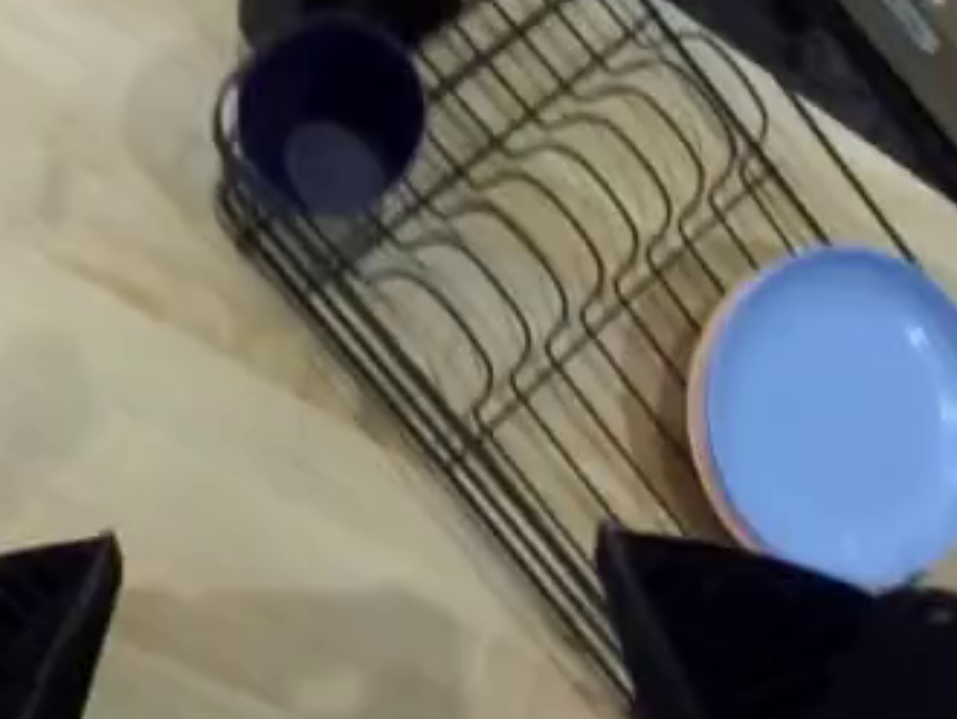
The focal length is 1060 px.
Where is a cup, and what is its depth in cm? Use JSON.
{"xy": [329, 117], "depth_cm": 50.7}
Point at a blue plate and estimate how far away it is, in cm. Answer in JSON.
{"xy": [845, 407], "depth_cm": 56.4}
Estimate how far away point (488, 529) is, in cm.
53.4
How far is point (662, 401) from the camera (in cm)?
57.3
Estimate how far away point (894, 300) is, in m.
0.562
